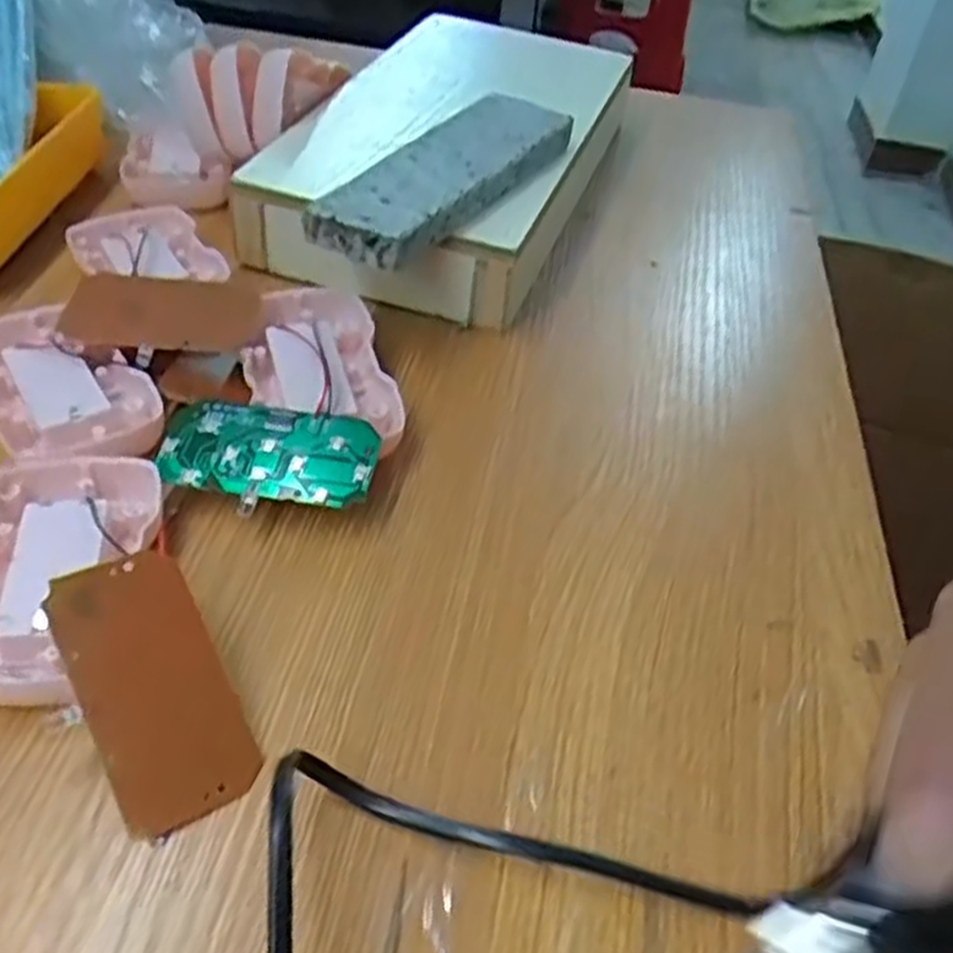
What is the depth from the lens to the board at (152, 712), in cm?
25.0
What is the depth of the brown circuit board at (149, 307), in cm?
36.3
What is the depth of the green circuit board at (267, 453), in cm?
31.7
